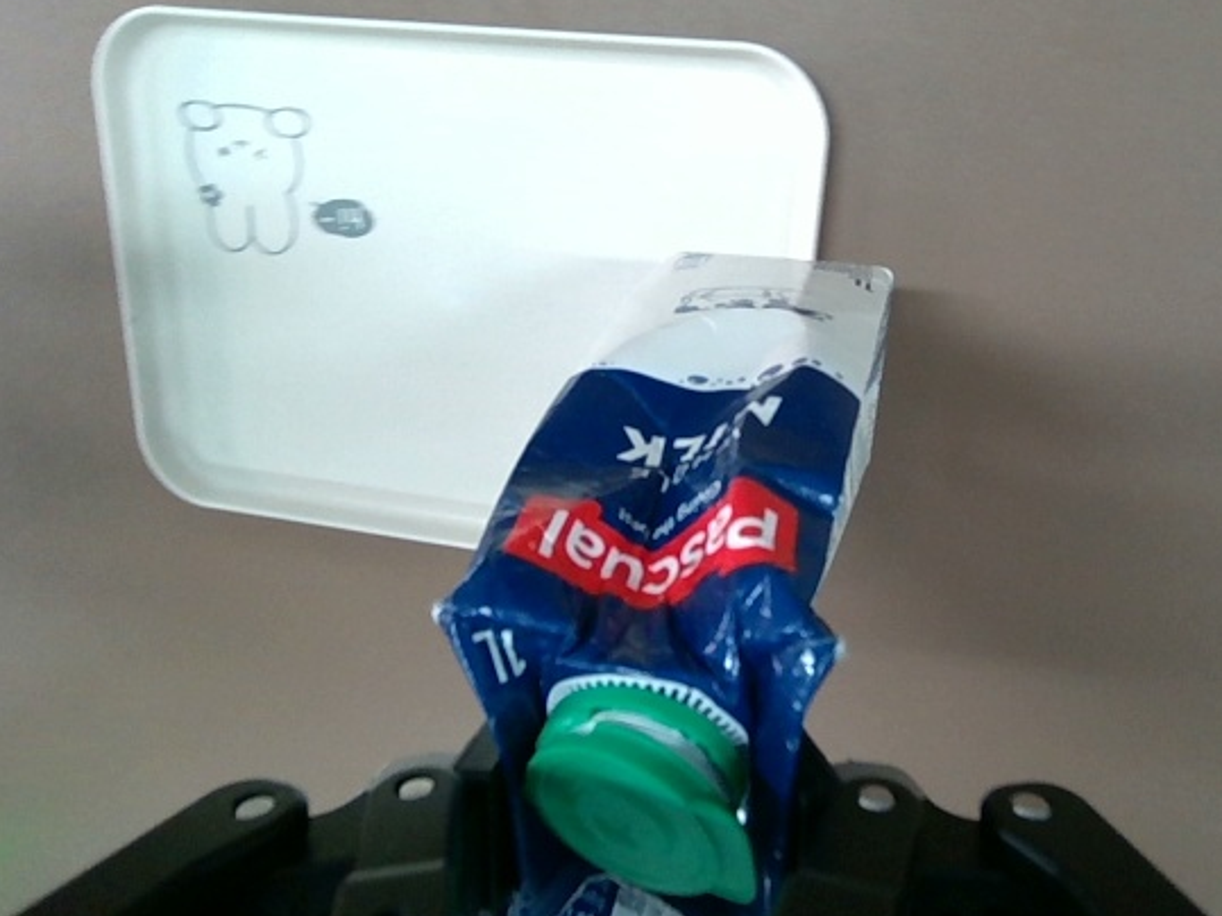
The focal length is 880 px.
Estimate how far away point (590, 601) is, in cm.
13.1
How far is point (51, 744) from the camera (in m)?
0.494
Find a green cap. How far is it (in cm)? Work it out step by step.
Pixel: (645, 781)
Endpoints: (537, 738), (747, 835)
Apparent span = √((747 - 537)² + (835 - 738)²) = 231 px
Actual span ≈ 3.1 cm
Depth = focal length · actual span / apparent span = 880 · 3.1 / 231 = 11.8 cm
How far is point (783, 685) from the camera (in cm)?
11.8
